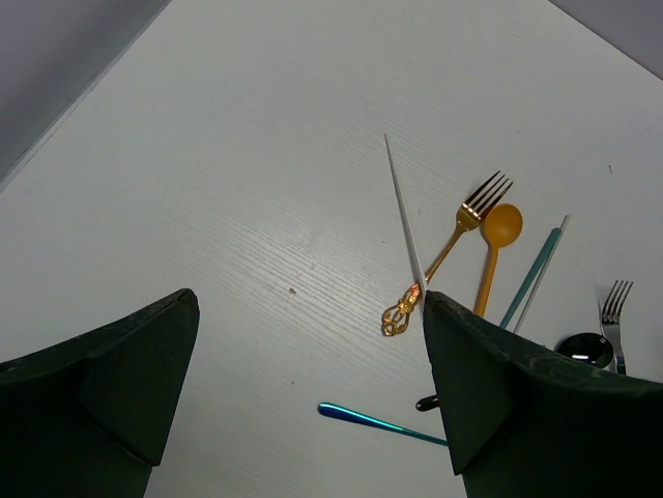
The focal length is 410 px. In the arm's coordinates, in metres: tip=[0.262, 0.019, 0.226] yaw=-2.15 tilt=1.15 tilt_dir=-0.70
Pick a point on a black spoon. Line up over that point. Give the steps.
Black spoon: at (591, 348)
Where the gripper would land: (255, 333)
Gap right in the picture ≈ 0.323 m
Gap up in the picture ≈ -0.012 m
Picture right, in the arm's axes = (cos(yaw), sin(yaw)) = (cos(-2.15), sin(-2.15)) = (-0.547, -0.837)
Picture up, in the arm's axes = (-sin(yaw), cos(yaw)) = (0.837, -0.547)
Move = gap right · picture right + gap up · picture up = 0.323 · (-0.547, -0.837) + (-0.012) · (0.837, -0.547) = (-0.187, -0.264) m
New position = tip + move = (0.262, 0.019) + (-0.187, -0.264) = (0.075, -0.245) m
Distance to move = √((-0.187)² + (-0.264)²) = 0.324 m
Lined up before the move (within 0.02 m)? 0.324 ≥ 0.02, so no
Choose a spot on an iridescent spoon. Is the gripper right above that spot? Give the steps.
Iridescent spoon: at (329, 410)
Where the gripper would land: (255, 333)
Gap right in the picture ≈ 0.066 m
Gap up in the picture ≈ -0.066 m
Picture right, in the arm's axes = (cos(yaw), sin(yaw)) = (cos(-2.15), sin(-2.15)) = (-0.547, -0.837)
Picture up, in the arm's axes = (-sin(yaw), cos(yaw)) = (0.837, -0.547)
Move = gap right · picture right + gap up · picture up = 0.066 · (-0.547, -0.837) + (-0.066) · (0.837, -0.547) = (-0.091, -0.019) m
New position = tip + move = (0.262, 0.019) + (-0.091, -0.019) = (0.171, 0.000) m
Distance to move = √((-0.091)² + (-0.019)²) = 0.093 m
Lined up (within 0.02 m)? 0.093 ≥ 0.02, so no
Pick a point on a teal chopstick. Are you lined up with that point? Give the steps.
Teal chopstick: at (555, 232)
Where the gripper would land: (255, 333)
Gap right in the picture ≈ 0.317 m
Gap up in the picture ≈ 0.111 m
Picture right, in the arm's axes = (cos(yaw), sin(yaw)) = (cos(-2.15), sin(-2.15)) = (-0.547, -0.837)
Picture up, in the arm's axes = (-sin(yaw), cos(yaw)) = (0.837, -0.547)
Move = gap right · picture right + gap up · picture up = 0.317 · (-0.547, -0.837) + 0.111 · (0.837, -0.547) = (-0.080, -0.326) m
New position = tip + move = (0.262, 0.019) + (-0.080, -0.326) = (0.182, -0.307) m
Distance to move = √((-0.080)² + (-0.326)²) = 0.336 m
Lined up (within 0.02 m)? 0.336 ≥ 0.02, so no
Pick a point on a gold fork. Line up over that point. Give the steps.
Gold fork: at (487, 196)
Where the gripper would land: (255, 333)
Gap right in the picture ≈ 0.235 m
Gap up in the picture ≈ 0.144 m
Picture right, in the arm's axes = (cos(yaw), sin(yaw)) = (cos(-2.15), sin(-2.15)) = (-0.547, -0.837)
Picture up, in the arm's axes = (-sin(yaw), cos(yaw)) = (0.837, -0.547)
Move = gap right · picture right + gap up · picture up = 0.235 · (-0.547, -0.837) + 0.144 · (0.837, -0.547) = (-0.008, -0.275) m
New position = tip + move = (0.262, 0.019) + (-0.008, -0.275) = (0.254, -0.256) m
Distance to move = √((-0.008)² + (-0.275)²) = 0.275 m
Lined up before the move (within 0.02 m)? 0.275 ≥ 0.02, so no
